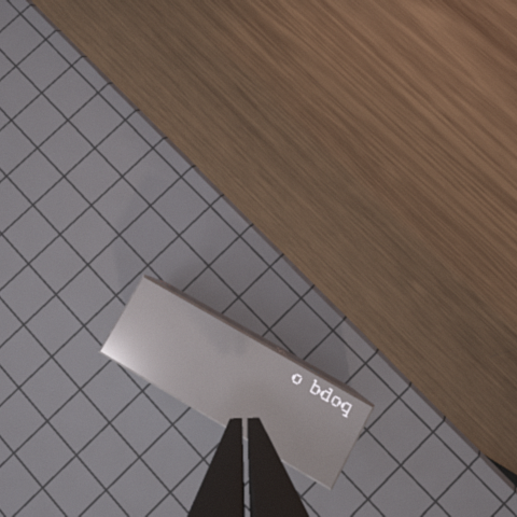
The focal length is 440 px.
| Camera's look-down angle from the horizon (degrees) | 83 |
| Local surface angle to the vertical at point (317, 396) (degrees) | 90 |
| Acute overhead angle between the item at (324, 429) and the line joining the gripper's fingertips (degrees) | 31 |
